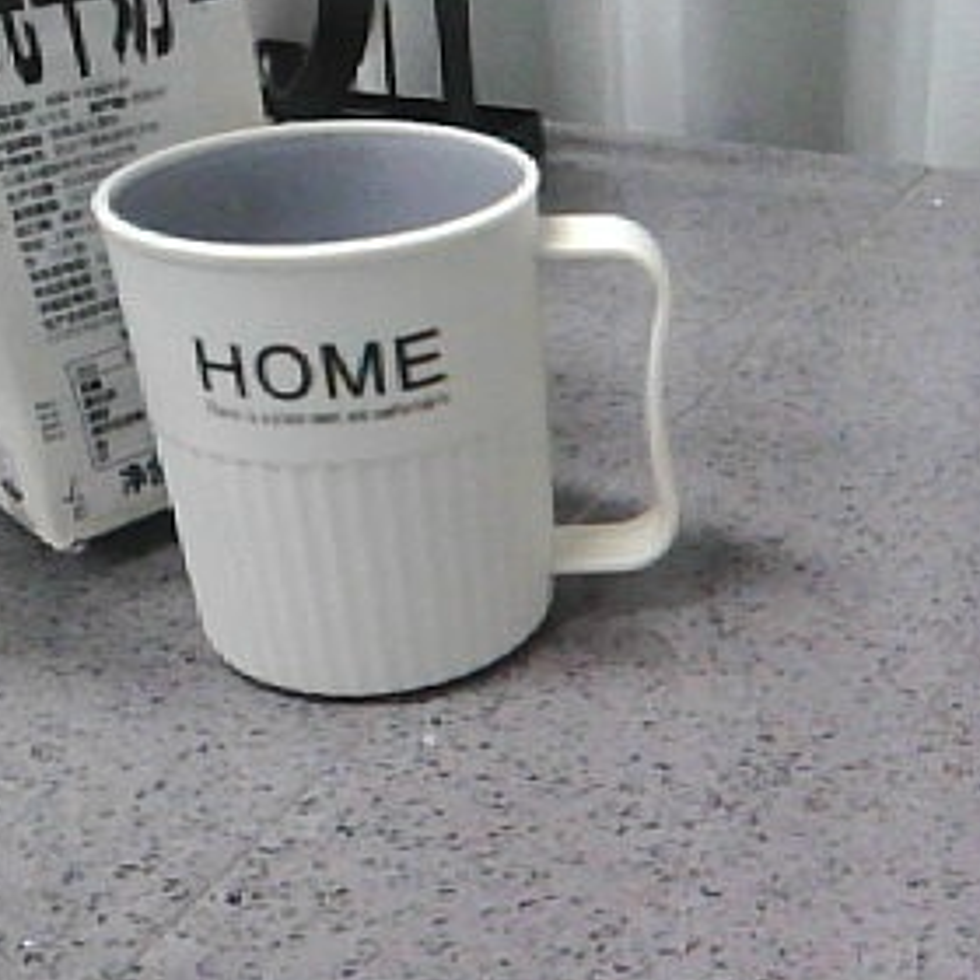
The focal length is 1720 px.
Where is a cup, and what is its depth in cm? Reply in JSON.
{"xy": [323, 274], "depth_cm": 29.8}
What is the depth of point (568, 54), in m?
0.740
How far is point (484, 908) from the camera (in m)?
0.303
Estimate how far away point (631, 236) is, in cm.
33.7
